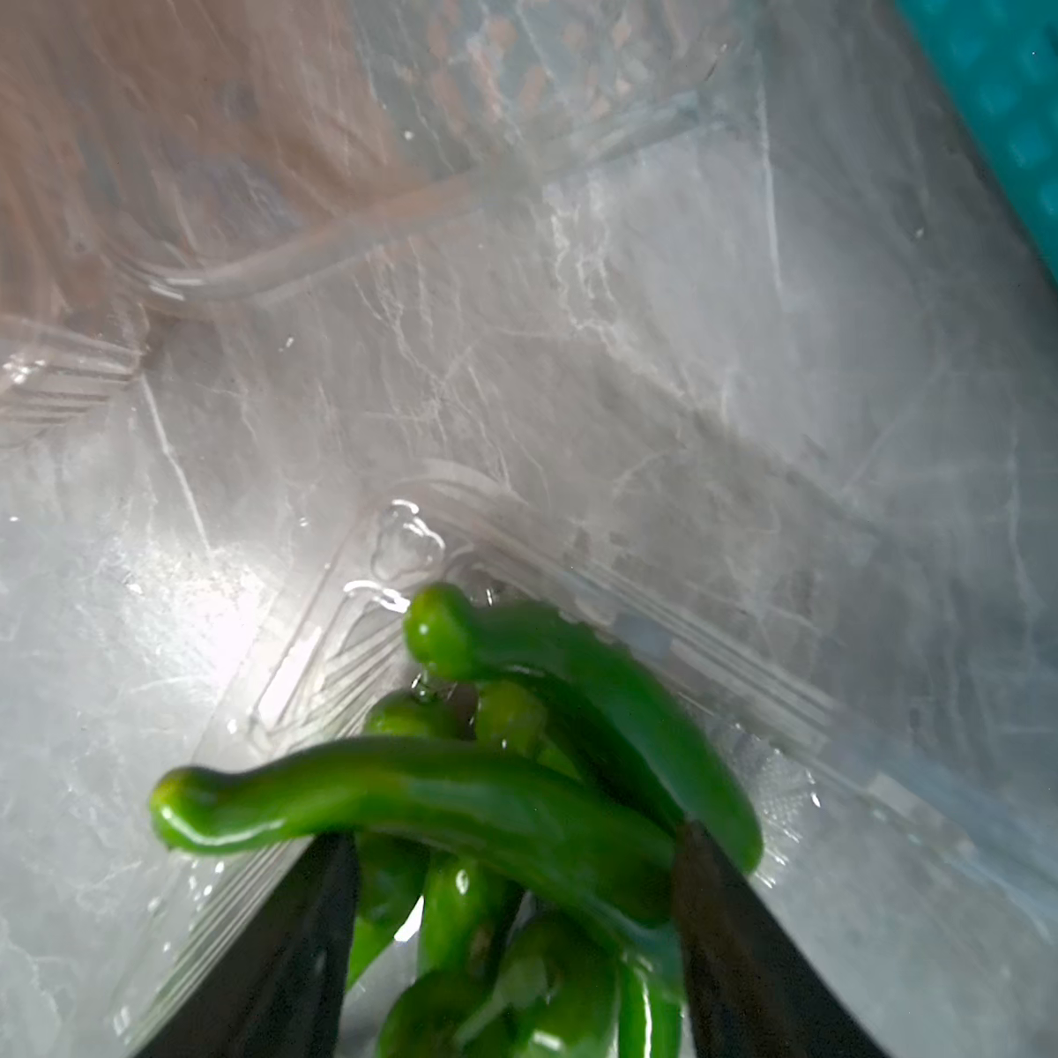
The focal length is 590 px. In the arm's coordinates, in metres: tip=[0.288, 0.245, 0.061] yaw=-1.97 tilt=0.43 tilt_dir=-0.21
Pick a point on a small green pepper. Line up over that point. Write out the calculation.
Small green pepper: pixel (643, 743)
Going straight down, the gripper lands at: (514, 857)
Offset right in the image ~ 0.022 m
Offset up in the image ~ 0.012 m
Image right, in the arm's axes = (cos(yaw), sin(yaw)) = (cos(-1.97), sin(-1.97)) = (-0.389, -0.921)
Image up, in the arm's axes = (-sin(yaw), cos(yaw)) = (0.921, -0.389)
Move = offset right * image right + offset up * image up = 0.022 * (-0.389, -0.921) + 0.012 * (0.921, -0.389) = (0.002, -0.025) m
Target = tip + move = (0.288, 0.245) + (0.002, -0.025) = (0.290, 0.220) m
Distance to move = sqrt(0.002**2 + (-0.025)**2) = 0.025 m
Lined up already (within 0.02 m)? 0.025 >= 0.02, so no
